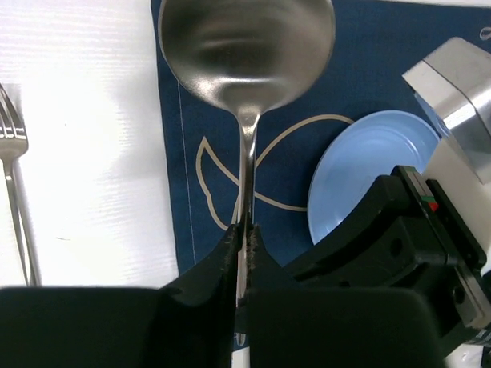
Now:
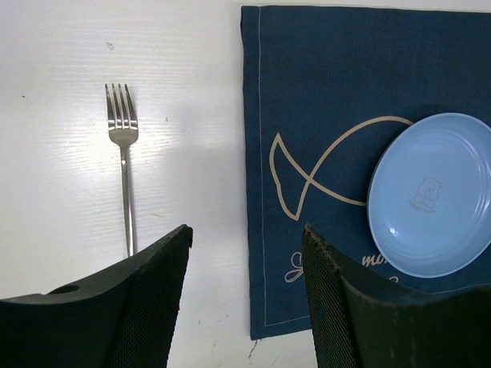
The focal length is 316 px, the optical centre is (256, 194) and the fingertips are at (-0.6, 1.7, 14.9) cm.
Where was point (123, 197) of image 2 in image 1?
[13, 220]
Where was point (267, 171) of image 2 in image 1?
[194, 181]
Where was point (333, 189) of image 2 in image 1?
[270, 195]
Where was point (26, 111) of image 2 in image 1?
out of view
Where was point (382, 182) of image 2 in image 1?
[322, 184]
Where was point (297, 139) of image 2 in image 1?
[227, 143]
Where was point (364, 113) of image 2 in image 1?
[301, 112]
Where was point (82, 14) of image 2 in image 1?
out of view
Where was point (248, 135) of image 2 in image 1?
[169, 141]
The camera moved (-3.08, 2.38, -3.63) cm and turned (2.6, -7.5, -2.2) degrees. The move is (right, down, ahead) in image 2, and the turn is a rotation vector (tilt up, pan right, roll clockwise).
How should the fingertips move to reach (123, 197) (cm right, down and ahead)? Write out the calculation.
Match in image 1: (13, 220)
Lens distortion: small
With the camera's turn undone = (13, 220) rotated by (-2.6, 7.5, 2.2) degrees = (71, 224)
Parallax in x = 71 - 123 = -52 px
Pixels from centre = 71 - 256 = -185 px
Depth = (focal length * move right - pixels from centre * move ahead) / parallax = (316 * (-3.08) - (-185) * (-3.63)) / (-52) = (-973.28 - 671.55) / (-52) = -1644.83 / (-52) = 31.6 cm
Right of the camera = (x - centre x) * depth / focal length = (123 - 256) * 31.6 / 316 = -13.3 cm
Down from the camera = (y - centre y) * depth / focal length = (197 - 194) * 31.6 / 316 = 0.3 cm
From the fingertips = (right, down, depth) - fingertips = (-13.3, 0.3, 31.6) - (-0.6, 1.7, 14.9) = (-12.7, -1.4, 16.7) cm
Would closing now pinch that exact spot? no
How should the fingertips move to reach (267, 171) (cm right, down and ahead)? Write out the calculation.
Match in image 1: (194, 181)
Lens distortion: small
With the camera's turn undone = (194, 181) rotated by (-2.6, 7.5, 2.2) degrees = (236, 194)
Parallax in x = 236 - 267 = -31 px
Pixels from centre = 236 - 256 = -20 px
Depth = (focal length * move right - pixels from centre * move ahead) / parallax = (316 * (-3.08) - (-20) * (-3.63)) / (-31) = (-973.28 - 72.6) / (-31) = -1045.88 / (-31) = 33.7 cm
Right of the camera = (x - centre x) * depth / focal length = (267 - 256) * 33.7 / 316 = 1.2 cm
Down from the camera = (y - centre y) * depth / focal length = (171 - 194) * 33.7 / 316 = -2.5 cm
From the fingertips = (right, down, depth) - fingertips = (1.2, -2.5, 33.7) - (-0.6, 1.7, 14.9) = (1.8, -4.2, 18.8) cm
Would closing now pinch that exact spot? no
